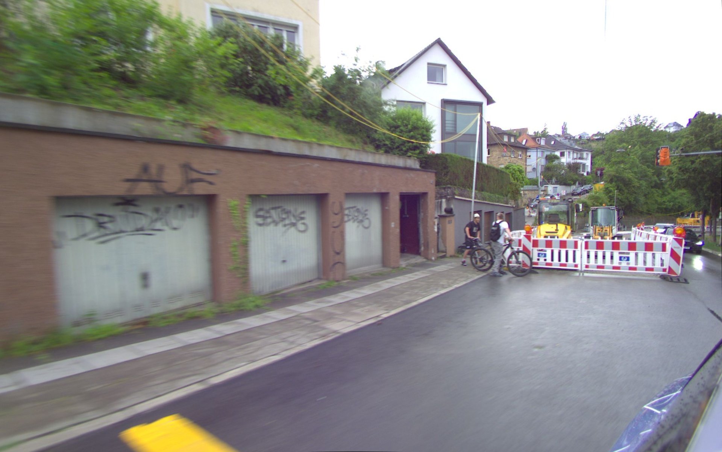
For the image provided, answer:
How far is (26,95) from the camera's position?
471cm

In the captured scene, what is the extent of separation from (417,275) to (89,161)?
768 cm

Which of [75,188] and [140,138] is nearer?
[75,188]

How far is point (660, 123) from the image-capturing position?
68.9 meters

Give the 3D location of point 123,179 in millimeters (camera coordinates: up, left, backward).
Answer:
(551, 3141, -5036)

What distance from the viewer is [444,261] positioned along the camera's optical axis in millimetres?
13355

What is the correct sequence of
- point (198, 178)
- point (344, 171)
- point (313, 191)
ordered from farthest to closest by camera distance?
point (344, 171) > point (313, 191) > point (198, 178)

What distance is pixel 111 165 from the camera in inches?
193

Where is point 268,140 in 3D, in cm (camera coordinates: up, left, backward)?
(161, 181, -770)

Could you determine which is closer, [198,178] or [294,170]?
[198,178]

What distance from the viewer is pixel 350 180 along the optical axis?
9.22 meters

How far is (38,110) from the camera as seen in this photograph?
4.63 meters

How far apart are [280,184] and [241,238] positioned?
1.33 meters

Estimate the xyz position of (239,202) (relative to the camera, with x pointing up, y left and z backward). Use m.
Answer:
(0.32, 2.05, -6.57)

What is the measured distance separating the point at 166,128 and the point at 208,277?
2.44 metres

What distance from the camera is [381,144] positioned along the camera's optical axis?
18.1 meters

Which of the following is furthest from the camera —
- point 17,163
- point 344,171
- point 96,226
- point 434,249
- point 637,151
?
point 637,151

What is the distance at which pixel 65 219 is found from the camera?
4776 mm

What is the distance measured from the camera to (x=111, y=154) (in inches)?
193

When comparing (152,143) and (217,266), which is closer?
(152,143)

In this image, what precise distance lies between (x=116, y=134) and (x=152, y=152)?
0.62 meters

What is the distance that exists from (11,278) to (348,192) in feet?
22.1

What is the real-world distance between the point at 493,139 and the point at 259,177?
6885 cm
